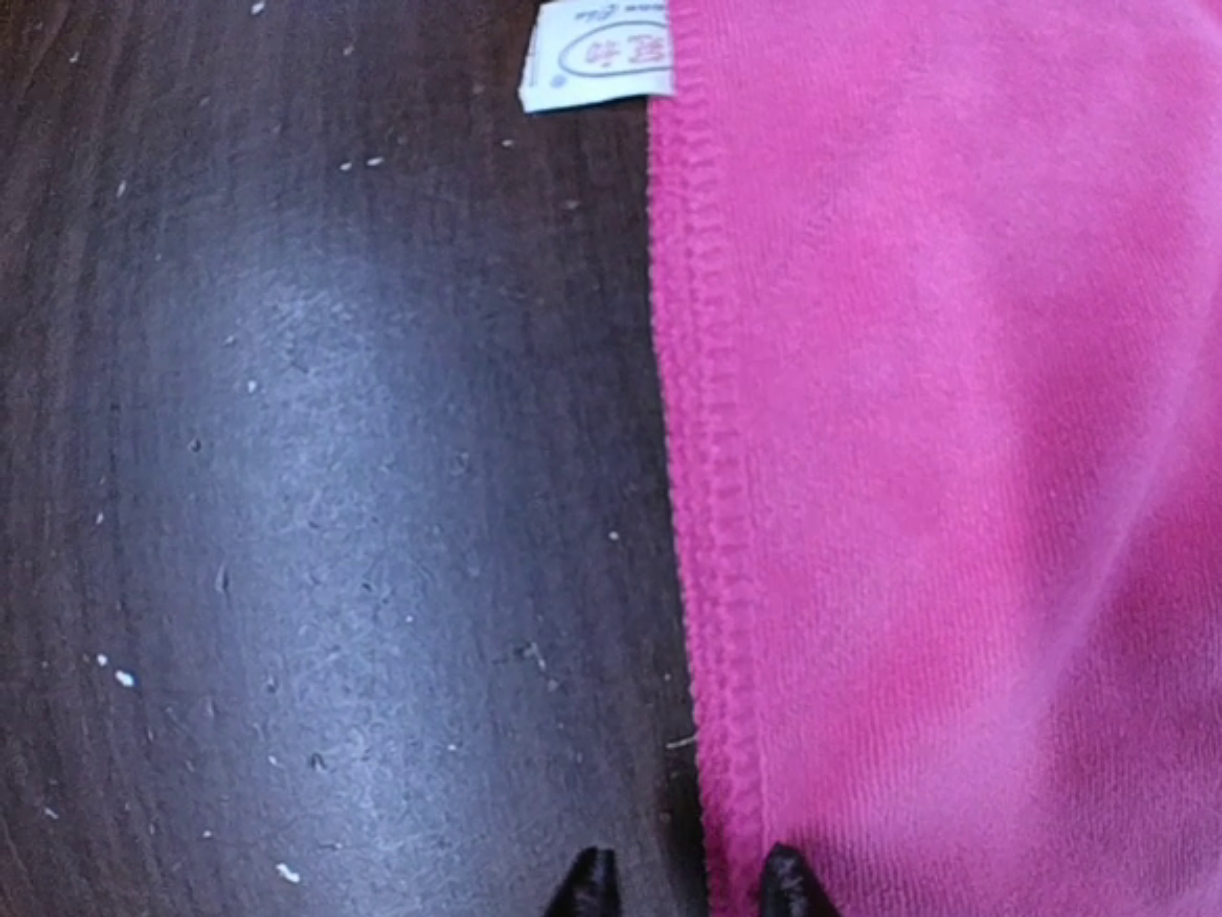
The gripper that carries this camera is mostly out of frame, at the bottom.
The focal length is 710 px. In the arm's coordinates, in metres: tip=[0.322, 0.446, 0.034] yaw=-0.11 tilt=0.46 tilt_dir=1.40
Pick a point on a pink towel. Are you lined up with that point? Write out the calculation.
Pink towel: at (997, 333)
Spot straight below the gripper: (688, 830)
Offset right in the picture ~ 0.050 m
Offset up in the picture ~ 0.080 m
Picture right, in the arm's axes = (cos(yaw), sin(yaw)) = (cos(-0.11), sin(-0.11)) = (0.994, -0.110)
Picture up, in the arm's axes = (-sin(yaw), cos(yaw)) = (0.110, 0.994)
Move = offset right * picture right + offset up * picture up = 0.050 * (0.994, -0.110) + 0.080 * (0.110, 0.994) = (0.059, 0.074) m
New position = tip + move = (0.322, 0.446) + (0.059, 0.074) = (0.381, 0.520) m
Distance to move = sqrt(0.059**2 + 0.074**2) = 0.095 m
Lined up (within 0.02 m)? 0.095 >= 0.02, so no
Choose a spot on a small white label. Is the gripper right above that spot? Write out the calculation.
Small white label: at (597, 51)
Spot straight below the gripper: (688, 830)
Offset right in the picture ~ -0.013 m
Offset up in the picture ~ 0.135 m
Picture right, in the arm's axes = (cos(yaw), sin(yaw)) = (cos(-0.11), sin(-0.11)) = (0.994, -0.110)
Picture up, in the arm's axes = (-sin(yaw), cos(yaw)) = (0.110, 0.994)
Move = offset right * picture right + offset up * picture up = -0.013 * (0.994, -0.110) + 0.135 * (0.110, 0.994) = (0.002, 0.136) m
New position = tip + move = (0.322, 0.446) + (0.002, 0.136) = (0.324, 0.582) m
Distance to move = sqrt(0.002**2 + 0.136**2) = 0.136 m
Lined up (within 0.02 m)? 0.136 >= 0.02, so no
